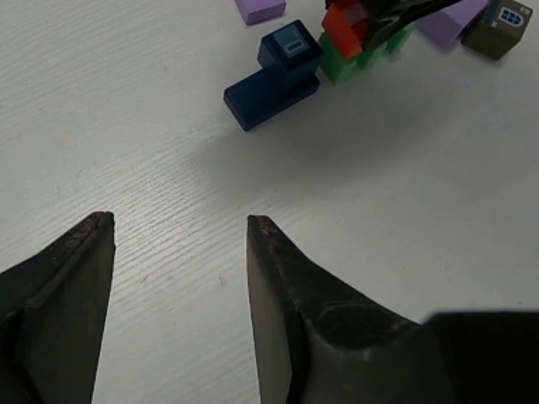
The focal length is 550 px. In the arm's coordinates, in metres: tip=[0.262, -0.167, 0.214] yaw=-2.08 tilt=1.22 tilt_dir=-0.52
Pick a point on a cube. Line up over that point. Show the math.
Cube: at (500, 26)
Spot straight below the gripper: (175, 301)
Error right in the image ≈ 0.215 m
Error up in the image ≈ 0.179 m
Image right, in the arm's axes = (cos(yaw), sin(yaw)) = (cos(-2.08), sin(-2.08)) = (-0.487, -0.873)
Image up, in the arm's axes = (-sin(yaw), cos(yaw)) = (0.873, -0.487)
Move = error right × image right + error up × image up = 0.215 × (-0.487, -0.873) + 0.179 × (0.873, -0.487) = (0.052, -0.275) m
Goal = tip + move = (0.262, -0.167) + (0.052, -0.275) = (0.314, -0.442) m
Distance to move = √(0.052² + (-0.275)²) = 0.280 m
Lined up already (within 0.02 m)? 0.280 ≥ 0.02, so no
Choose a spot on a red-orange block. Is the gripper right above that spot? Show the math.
Red-orange block: at (344, 24)
Spot straight below the gripper: (175, 301)
Error right in the image ≈ 0.098 m
Error up in the image ≈ 0.157 m
Image right, in the arm's axes = (cos(yaw), sin(yaw)) = (cos(-2.08), sin(-2.08)) = (-0.487, -0.873)
Image up, in the arm's axes = (-sin(yaw), cos(yaw)) = (0.873, -0.487)
Move = error right × image right + error up × image up = 0.098 × (-0.487, -0.873) + 0.157 × (0.873, -0.487) = (0.089, -0.162) m
Goal = tip + move = (0.262, -0.167) + (0.089, -0.162) = (0.351, -0.329) m
Distance to move = √(0.089² + (-0.162)²) = 0.185 m
Lined up (within 0.02 m)? 0.185 ≥ 0.02, so no
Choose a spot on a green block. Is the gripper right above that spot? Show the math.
Green block: at (338, 68)
Spot straight below the gripper: (175, 301)
Error right in the image ≈ 0.106 m
Error up in the image ≈ 0.151 m
Image right, in the arm's axes = (cos(yaw), sin(yaw)) = (cos(-2.08), sin(-2.08)) = (-0.487, -0.873)
Image up, in the arm's axes = (-sin(yaw), cos(yaw)) = (0.873, -0.487)
Move = error right × image right + error up × image up = 0.106 × (-0.487, -0.873) + 0.151 × (0.873, -0.487) = (0.080, -0.166) m
Goal = tip + move = (0.262, -0.167) + (0.080, -0.166) = (0.342, -0.333) m
Distance to move = √(0.080² + (-0.166)²) = 0.184 m
Lined up (within 0.02 m)? 0.184 ≥ 0.02, so no
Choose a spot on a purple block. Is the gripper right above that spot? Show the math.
Purple block: at (259, 0)
Spot straight below the gripper: (175, 301)
Error right in the image ≈ 0.055 m
Error up in the image ≈ 0.206 m
Image right, in the arm's axes = (cos(yaw), sin(yaw)) = (cos(-2.08), sin(-2.08)) = (-0.487, -0.873)
Image up, in the arm's axes = (-sin(yaw), cos(yaw)) = (0.873, -0.487)
Move = error right × image right + error up × image up = 0.055 × (-0.487, -0.873) + 0.206 × (0.873, -0.487) = (0.153, -0.148) m
Goal = tip + move = (0.262, -0.167) + (0.153, -0.148) = (0.415, -0.315) m
Distance to move = √(0.153² + (-0.148)²) = 0.213 m
Lined up (within 0.02 m)? 0.213 ≥ 0.02, so no
